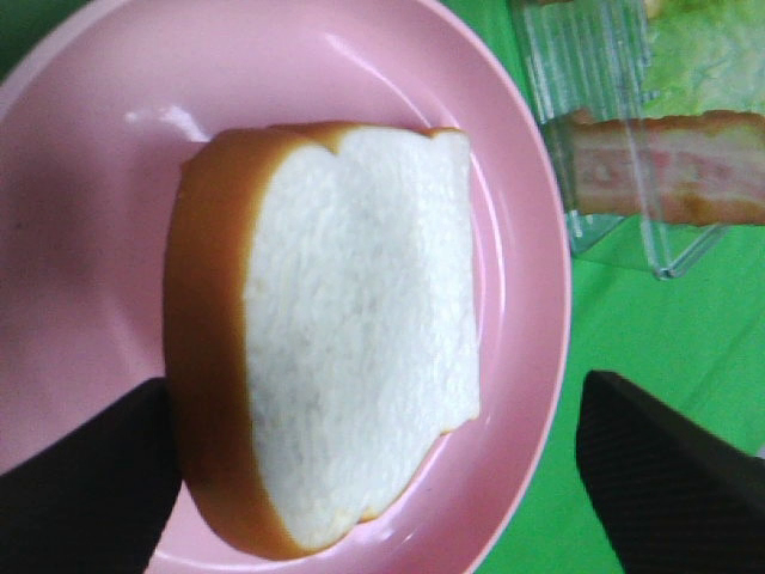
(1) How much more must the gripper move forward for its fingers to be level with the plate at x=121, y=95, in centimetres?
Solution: 5.2 centimetres
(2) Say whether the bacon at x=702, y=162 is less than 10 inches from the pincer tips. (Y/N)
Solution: Y
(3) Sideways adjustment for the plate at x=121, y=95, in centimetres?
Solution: 6.3 centimetres to the left
